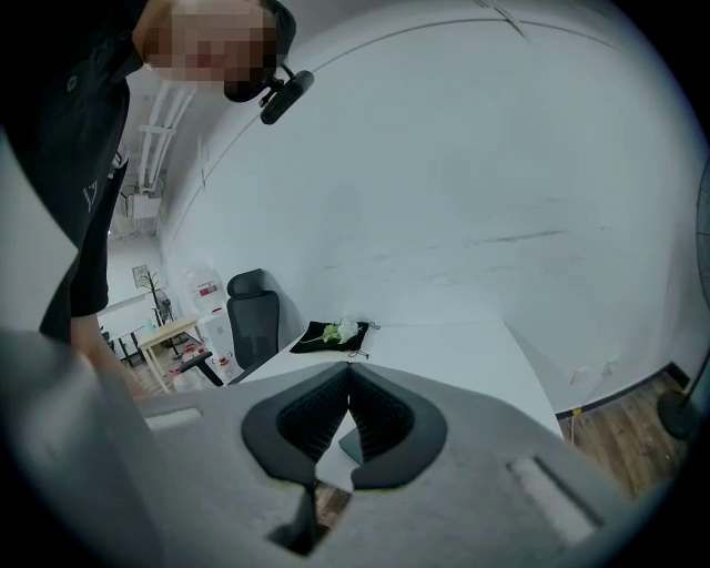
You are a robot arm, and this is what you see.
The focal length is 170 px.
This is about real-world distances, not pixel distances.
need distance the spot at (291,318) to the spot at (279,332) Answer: Best guess: 21.3cm.
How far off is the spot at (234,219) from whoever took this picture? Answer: Maybe 105.2cm.
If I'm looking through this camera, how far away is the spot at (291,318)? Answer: It's about 102.0cm away.
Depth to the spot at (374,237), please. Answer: 65.2cm or so.
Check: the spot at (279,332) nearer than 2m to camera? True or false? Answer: true
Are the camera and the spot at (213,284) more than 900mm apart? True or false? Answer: true
